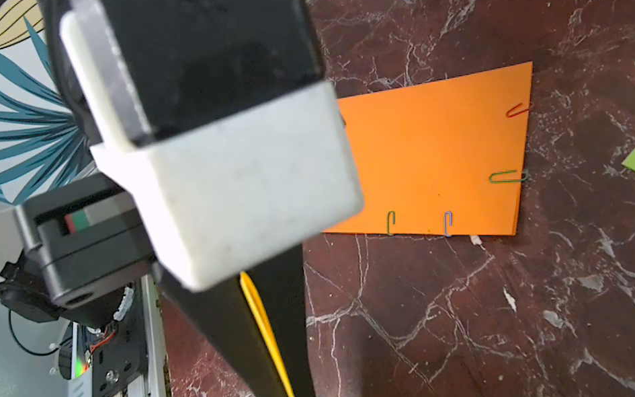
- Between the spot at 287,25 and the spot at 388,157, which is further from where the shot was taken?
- The spot at 388,157, I'd say.
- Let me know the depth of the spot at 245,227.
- Close to 6.7 cm.
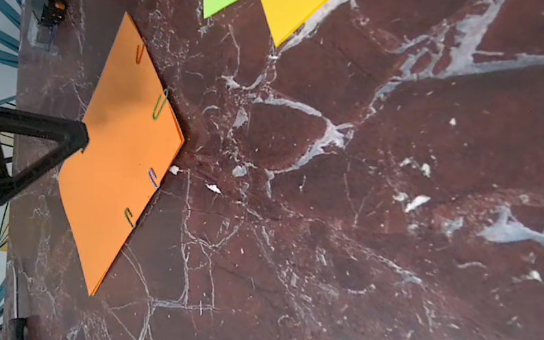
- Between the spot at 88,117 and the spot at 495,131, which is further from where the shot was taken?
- The spot at 88,117, I'd say.
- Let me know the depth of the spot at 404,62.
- Close to 22.6 cm.
